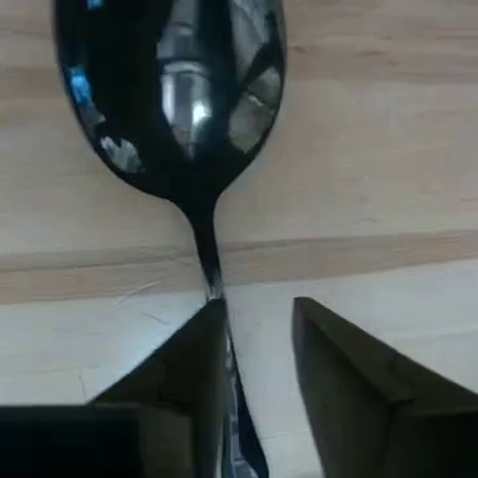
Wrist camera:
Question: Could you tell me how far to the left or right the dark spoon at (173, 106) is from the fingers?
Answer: 2.1 centimeters to the left

